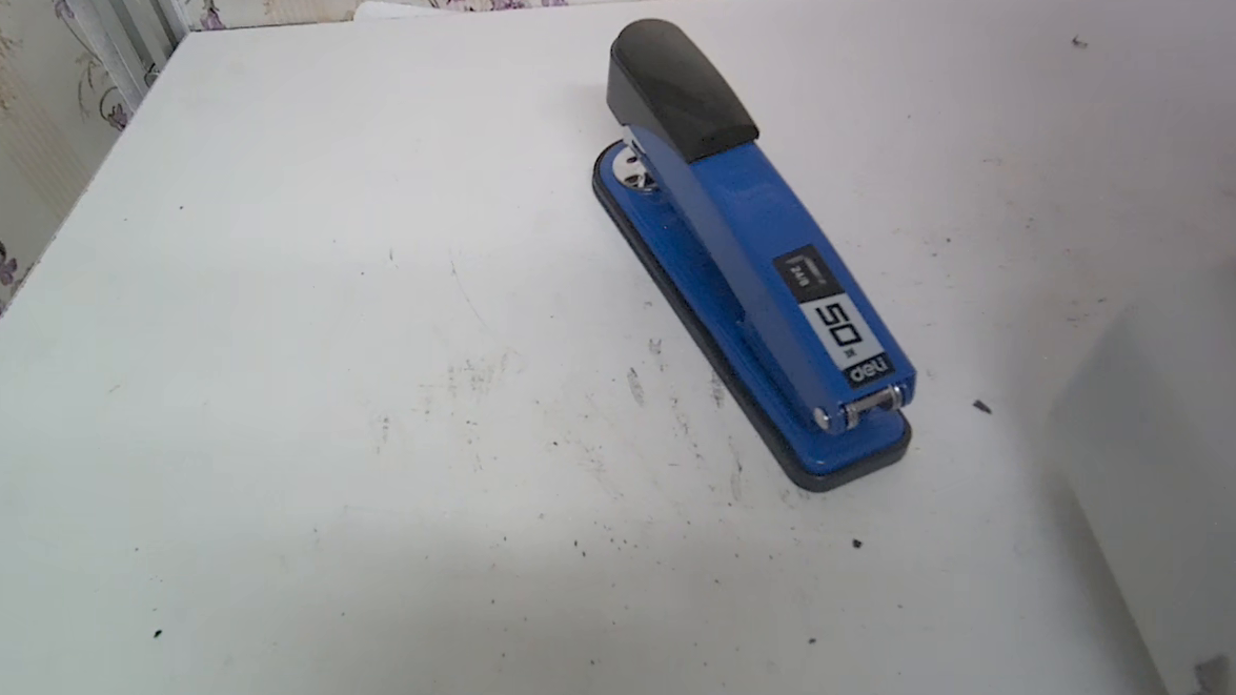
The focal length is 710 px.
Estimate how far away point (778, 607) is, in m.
0.180
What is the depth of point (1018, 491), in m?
0.190
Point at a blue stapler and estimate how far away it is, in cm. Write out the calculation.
Location: (726, 239)
Opposite edges: (610, 59), (877, 468)
Apparent size = √((877 - 610)² + (468 - 59)²) = 488 px
Actual size ≈ 14.5 cm
Distance from the camera = focal length × actual size / apparent size = 710 × 14.5 / 488 = 21.1 cm
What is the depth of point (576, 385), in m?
0.228
